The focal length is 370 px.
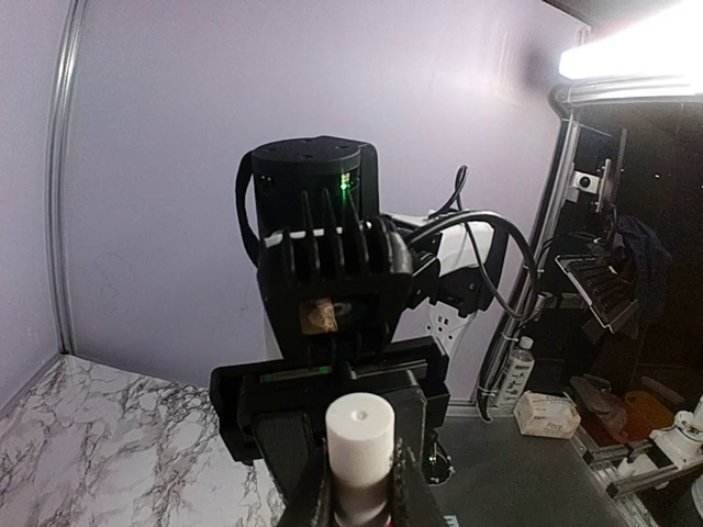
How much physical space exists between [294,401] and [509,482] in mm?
671

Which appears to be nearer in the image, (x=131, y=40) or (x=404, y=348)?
(x=404, y=348)

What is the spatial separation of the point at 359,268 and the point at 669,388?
190.4cm

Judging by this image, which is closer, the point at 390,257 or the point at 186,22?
the point at 390,257

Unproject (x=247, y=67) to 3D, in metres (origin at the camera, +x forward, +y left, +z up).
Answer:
(0.573, 0.197, 0.361)

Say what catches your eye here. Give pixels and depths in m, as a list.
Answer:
- cap (361,434): 0.071 m

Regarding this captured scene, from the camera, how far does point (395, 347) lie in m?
0.155

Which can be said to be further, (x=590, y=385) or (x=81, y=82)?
(x=590, y=385)

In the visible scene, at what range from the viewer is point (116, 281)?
67.2 centimetres

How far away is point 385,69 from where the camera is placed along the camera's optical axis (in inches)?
23.39

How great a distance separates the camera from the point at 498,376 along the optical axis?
2.618 ft

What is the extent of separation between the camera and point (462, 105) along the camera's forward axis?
62.3 centimetres

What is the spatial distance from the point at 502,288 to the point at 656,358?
1.820 metres

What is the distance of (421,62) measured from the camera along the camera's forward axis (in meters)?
0.593

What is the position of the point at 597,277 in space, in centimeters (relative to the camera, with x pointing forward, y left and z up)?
(68.2, -51.0, -1.4)

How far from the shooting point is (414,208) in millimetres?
677

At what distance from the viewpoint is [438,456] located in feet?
2.140

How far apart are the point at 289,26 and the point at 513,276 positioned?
0.668 metres
